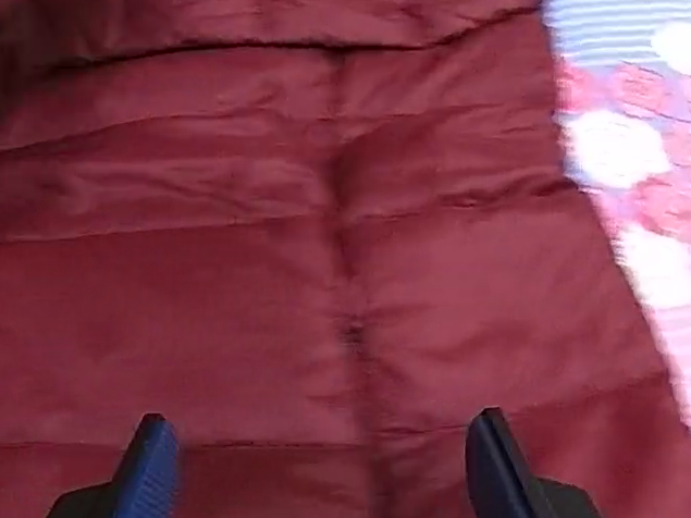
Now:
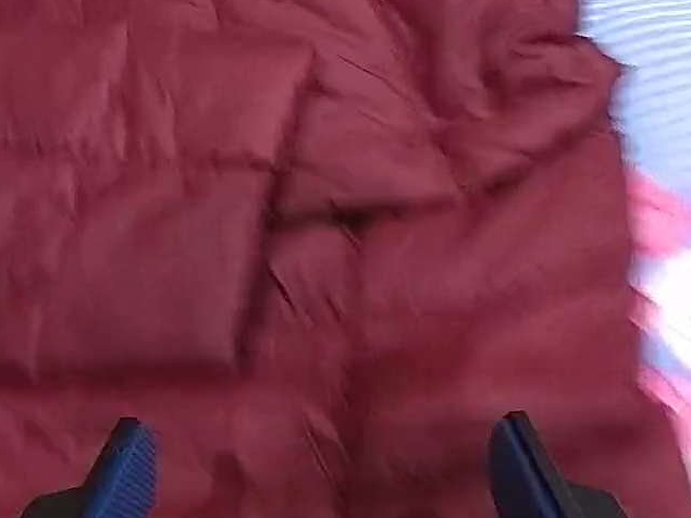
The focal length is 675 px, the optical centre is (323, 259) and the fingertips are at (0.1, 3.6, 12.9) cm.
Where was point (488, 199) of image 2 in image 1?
[443, 48]
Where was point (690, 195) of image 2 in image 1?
[600, 73]
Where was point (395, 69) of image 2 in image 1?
out of view
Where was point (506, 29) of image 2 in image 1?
out of view
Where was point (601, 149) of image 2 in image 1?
[533, 28]
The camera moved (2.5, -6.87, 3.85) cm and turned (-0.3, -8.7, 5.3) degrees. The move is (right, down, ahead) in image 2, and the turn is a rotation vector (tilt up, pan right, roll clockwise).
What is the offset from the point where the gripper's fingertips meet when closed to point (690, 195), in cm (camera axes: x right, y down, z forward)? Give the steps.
Match in image 1: (600, 73)
Lens distortion: too large to triangulate
Estimated depth ≈ 19.3 cm
Right of the camera ≈ 11.8 cm
Down from the camera ≈ -2.0 cm
From the fingertips = (right, down, depth) − fingertips = (11.8, -2.0, 19.3) − (0.1, 3.6, 12.9) = (11.7, -5.6, 6.4) cm
Would closing now pinch that exact spot? no
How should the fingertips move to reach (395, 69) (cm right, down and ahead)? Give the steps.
Match in image 1: out of view, so can't triangulate
Estimated depth ≈ 22.0 cm
Right of the camera ≈ 2.4 cm
Down from the camera ≈ -6.4 cm
From the fingertips = (right, down, depth) − fingertips = (2.4, -6.4, 22.0) − (0.1, 3.6, 12.9) = (2.3, -10.0, 9.1) cm
Would closing now pinch that exact spot? no
